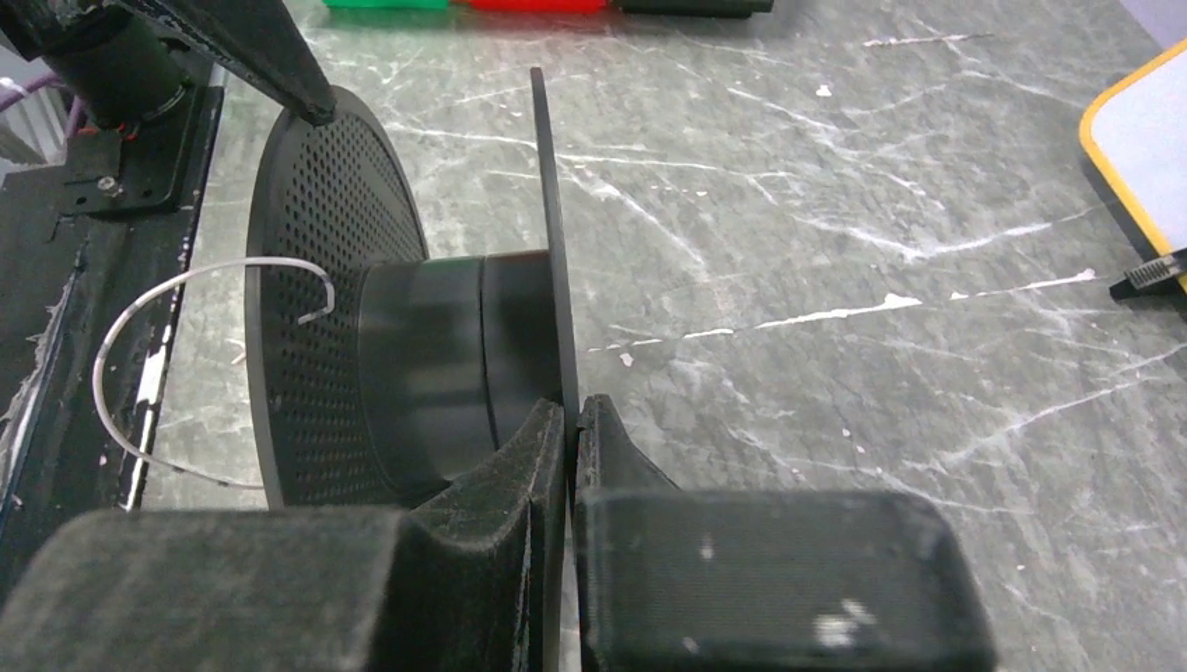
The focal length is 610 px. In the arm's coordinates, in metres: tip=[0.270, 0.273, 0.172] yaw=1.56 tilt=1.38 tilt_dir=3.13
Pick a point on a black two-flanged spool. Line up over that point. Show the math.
Black two-flanged spool: pixel (398, 385)
Going straight down, the gripper lands at: (592, 538)
Error right in the image ≈ -0.052 m
Error up in the image ≈ 0.013 m
Image right, in the arm's axes = (cos(yaw), sin(yaw)) = (cos(1.56), sin(1.56)) = (0.011, 1.000)
Image up, in the arm's axes = (-sin(yaw), cos(yaw)) = (-1.000, 0.011)
Move = error right × image right + error up × image up = -0.052 × (0.011, 1.000) + 0.013 × (-1.000, 0.011) = (-0.014, -0.052) m
Goal = tip + move = (0.270, 0.273) + (-0.014, -0.052) = (0.256, 0.221) m
Length of the move = √((-0.014)² + (-0.052)²) = 0.054 m
Lined up to begin with (within 0.02 m)? 0.054 ≥ 0.02, so no
